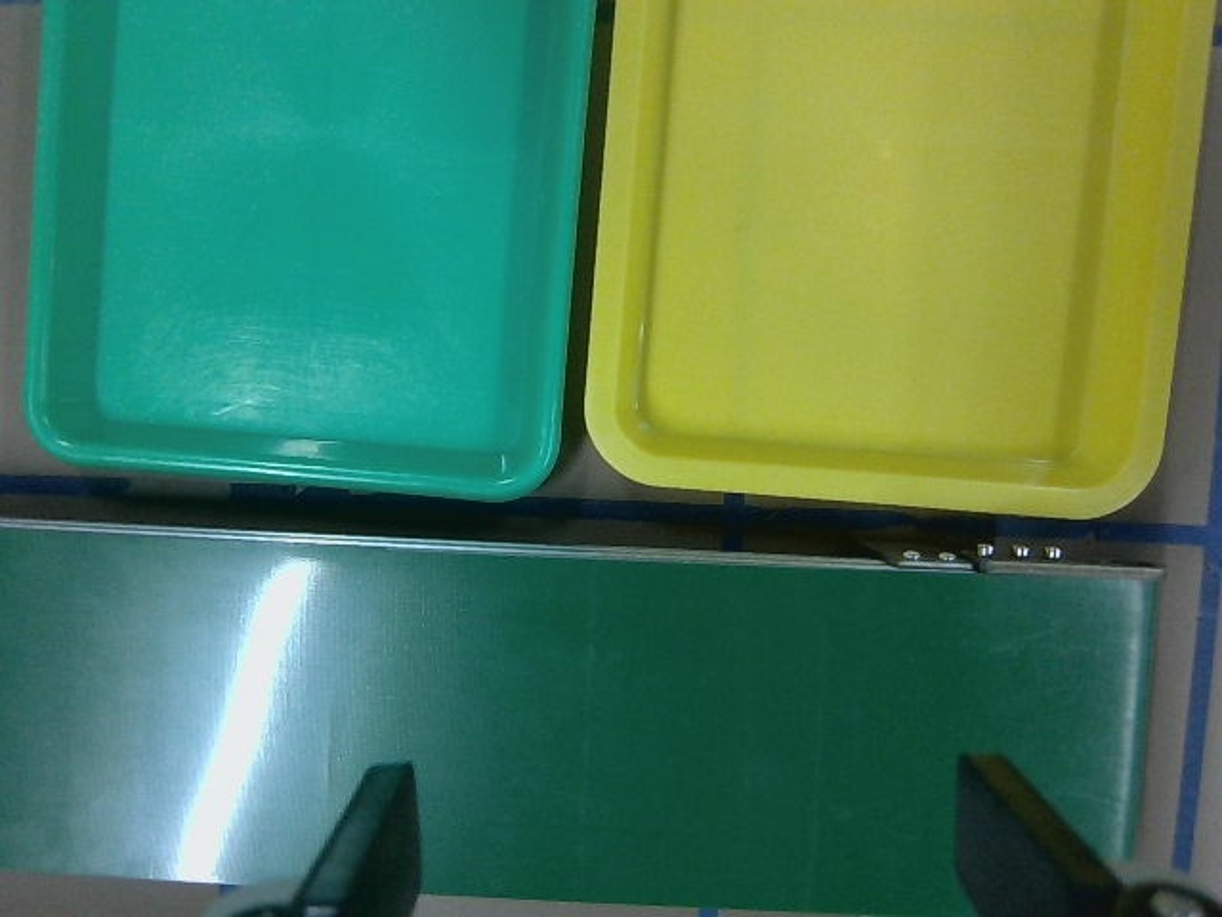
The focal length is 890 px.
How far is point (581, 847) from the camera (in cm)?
38.0
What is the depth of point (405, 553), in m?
0.373
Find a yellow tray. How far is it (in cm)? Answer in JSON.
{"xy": [892, 224], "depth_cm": 42.3}
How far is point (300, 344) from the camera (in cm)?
43.1
